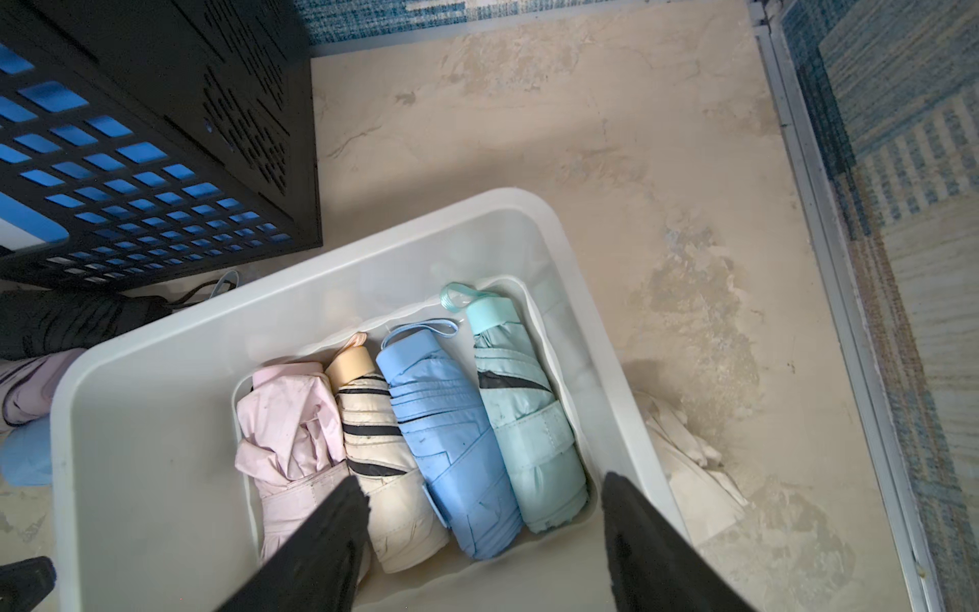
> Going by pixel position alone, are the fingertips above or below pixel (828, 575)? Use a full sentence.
The fingertips appear above pixel (828, 575) in the image.
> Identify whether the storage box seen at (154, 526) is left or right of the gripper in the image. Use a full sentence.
Relative to my fingers, the storage box seen at (154, 526) is on my left.
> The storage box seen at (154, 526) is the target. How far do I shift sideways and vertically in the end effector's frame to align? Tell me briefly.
Shift 0.207 metres to the left and 0.124 metres down.
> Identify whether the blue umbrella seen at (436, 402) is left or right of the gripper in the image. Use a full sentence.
Relative to my fingers, the blue umbrella seen at (436, 402) is on my left.
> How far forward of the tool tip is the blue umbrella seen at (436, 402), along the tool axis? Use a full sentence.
The gripper's remaining advance to be level with the blue umbrella seen at (436, 402) is 0.139 metres.
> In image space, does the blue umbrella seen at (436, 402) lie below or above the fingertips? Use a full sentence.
The blue umbrella seen at (436, 402) appears above the fingertips in the 2D image.
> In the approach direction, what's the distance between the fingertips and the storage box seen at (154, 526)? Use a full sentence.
The along-axis distance from the fingertips to the storage box seen at (154, 526) works out to 0.070 metres.
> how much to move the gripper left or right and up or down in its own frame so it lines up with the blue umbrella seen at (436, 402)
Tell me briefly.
Shift 0.038 metres to the left and 0.091 metres down.
